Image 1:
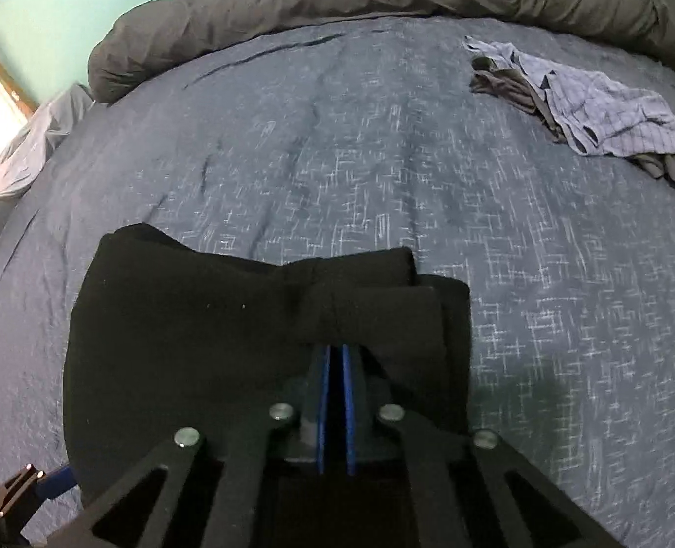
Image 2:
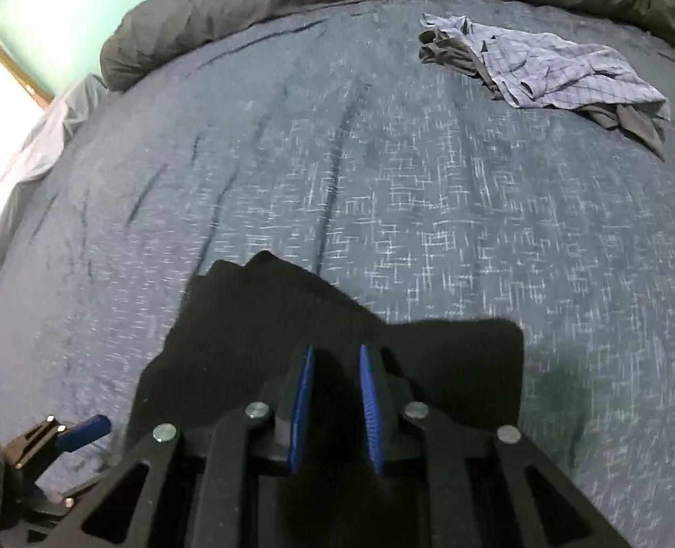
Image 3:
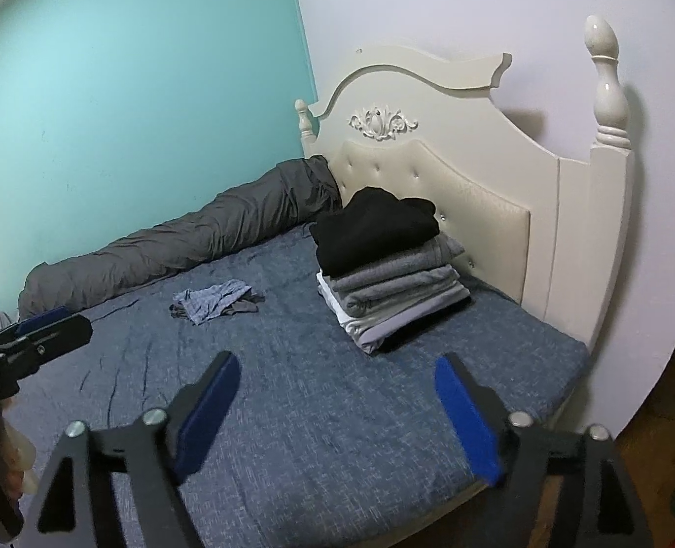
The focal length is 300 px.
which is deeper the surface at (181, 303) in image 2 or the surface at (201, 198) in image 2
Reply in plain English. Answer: Of the surface at (181, 303) in image 2 and the surface at (201, 198) in image 2, the more remote from the camera is the surface at (201, 198) in image 2.
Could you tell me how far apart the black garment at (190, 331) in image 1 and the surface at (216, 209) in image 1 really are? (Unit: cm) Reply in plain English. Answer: The vector from the black garment at (190, 331) in image 1 to the surface at (216, 209) in image 1 has a length of 15.9 centimeters.
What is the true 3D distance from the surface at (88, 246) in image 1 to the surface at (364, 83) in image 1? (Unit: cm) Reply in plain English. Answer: Between the surface at (88, 246) in image 1 and the surface at (364, 83) in image 1, the distance is 39.2 centimeters.
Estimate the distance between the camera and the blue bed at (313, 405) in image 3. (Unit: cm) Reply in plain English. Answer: The depth at the blue bed at (313, 405) in image 3 is 50.4 centimeters.
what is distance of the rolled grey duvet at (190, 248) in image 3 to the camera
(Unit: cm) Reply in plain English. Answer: The rolled grey duvet at (190, 248) in image 3 is at a depth of 117.4 centimeters.
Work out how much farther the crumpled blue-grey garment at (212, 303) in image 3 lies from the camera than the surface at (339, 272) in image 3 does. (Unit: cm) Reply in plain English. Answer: The front-to-back separation from the surface at (339, 272) in image 3 back to the crumpled blue-grey garment at (212, 303) in image 3 is 34.2 centimeters.
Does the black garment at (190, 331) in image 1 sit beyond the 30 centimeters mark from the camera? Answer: nope
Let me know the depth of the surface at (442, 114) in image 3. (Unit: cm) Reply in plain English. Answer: Measured from the camera, the surface at (442, 114) in image 3 is 59.6 centimeters away.
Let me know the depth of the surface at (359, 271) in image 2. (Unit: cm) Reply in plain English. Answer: From the lens, the surface at (359, 271) in image 2 is about 20.1 centimeters away.
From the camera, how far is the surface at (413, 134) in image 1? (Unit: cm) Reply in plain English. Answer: The surface at (413, 134) in image 1 is at a depth of 24.5 centimeters.
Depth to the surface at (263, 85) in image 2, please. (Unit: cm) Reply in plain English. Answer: Looking through the camera, the surface at (263, 85) in image 2 is about 36.4 centimeters away.
